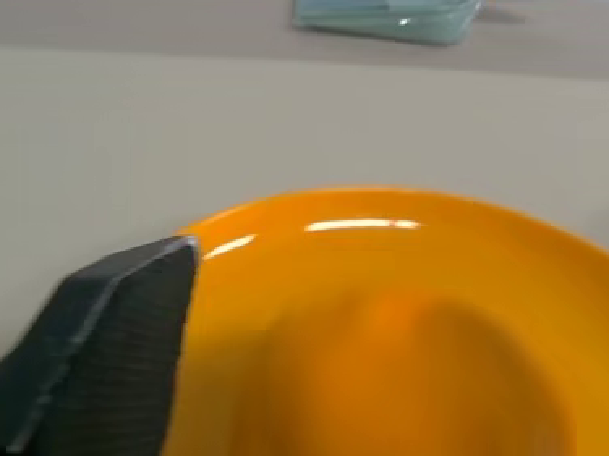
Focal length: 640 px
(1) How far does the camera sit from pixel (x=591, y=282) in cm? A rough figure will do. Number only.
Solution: 21
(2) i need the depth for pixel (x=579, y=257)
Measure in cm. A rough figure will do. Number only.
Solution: 22
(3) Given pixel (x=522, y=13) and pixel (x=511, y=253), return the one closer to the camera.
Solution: pixel (x=511, y=253)
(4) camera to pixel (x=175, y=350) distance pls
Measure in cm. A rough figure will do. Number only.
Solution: 9
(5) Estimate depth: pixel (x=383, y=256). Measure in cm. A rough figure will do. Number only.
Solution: 22
